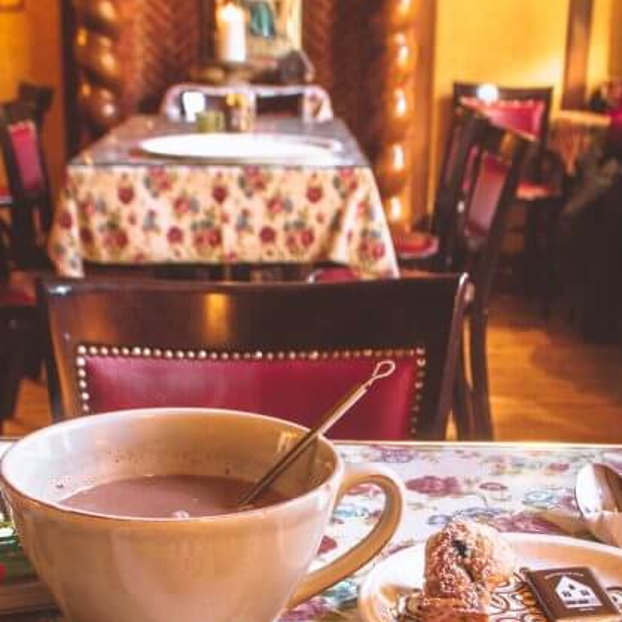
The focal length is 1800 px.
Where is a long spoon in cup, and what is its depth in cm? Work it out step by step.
Position in the image: (314, 433)
Edge pixels: (234, 511), (393, 359)
Apparent size = sqrt((393 - 234)^2 + (511 - 359)^2) = 220 px
Actual size ≈ 9.1 cm
Distance from the camera = focal length * actual size / apparent size = 1800 * 9.1 / 220 = 74.5 cm
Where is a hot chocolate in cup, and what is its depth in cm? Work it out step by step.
Position in the image: (180, 557)
Edge pixels: (17, 526), (395, 531)
Apparent size = sqrt((395 - 17)^2 + (531 - 526)^2) = 378 px
Actual size ≈ 14.7 cm
Distance from the camera = focal length * actual size / apparent size = 1800 * 14.7 / 378 = 70.0 cm
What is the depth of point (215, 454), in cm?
78.6
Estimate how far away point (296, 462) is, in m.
0.758
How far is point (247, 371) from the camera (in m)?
1.104
